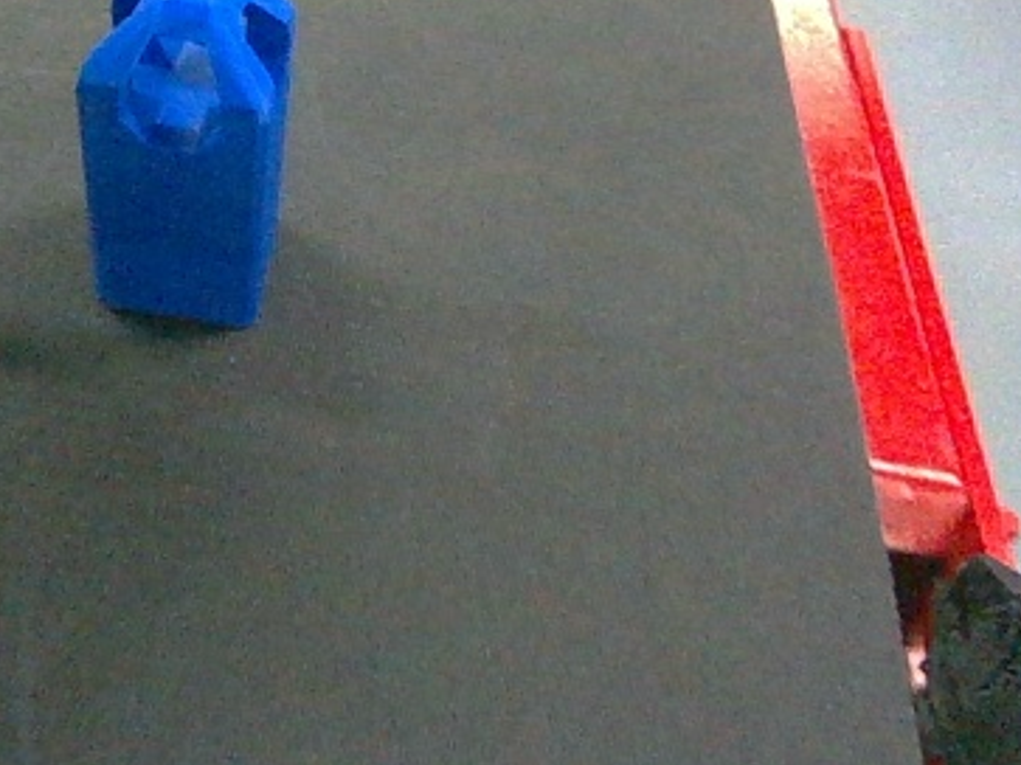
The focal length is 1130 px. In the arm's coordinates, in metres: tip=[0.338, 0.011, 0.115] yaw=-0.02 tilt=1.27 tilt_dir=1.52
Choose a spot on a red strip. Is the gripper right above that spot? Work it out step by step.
Red strip: pixel (836, 133)
Where the gripper would land: below the picture
Offset right in the picture ≈ 0.182 m
Offset up in the picture ≈ 0.283 m
Picture right, in the arm's axes = (cos(yaw), sin(yaw)) = (cos(-0.02), sin(-0.02)) = (1.000, -0.020)
Picture up, in the arm's axes = (-sin(yaw), cos(yaw)) = (0.020, 1.000)
Move = offset right · picture right + offset up · picture up = 0.182 · (1.000, -0.020) + 0.283 · (0.020, 1.000) = (0.188, 0.279) m
Target = tip + move = (0.338, 0.011) + (0.188, 0.279) = (0.526, 0.290) m
Distance to move = √(0.188² + 0.279²) = 0.336 m
Lined up (within 0.02 m)? 0.336 ≥ 0.02, so no
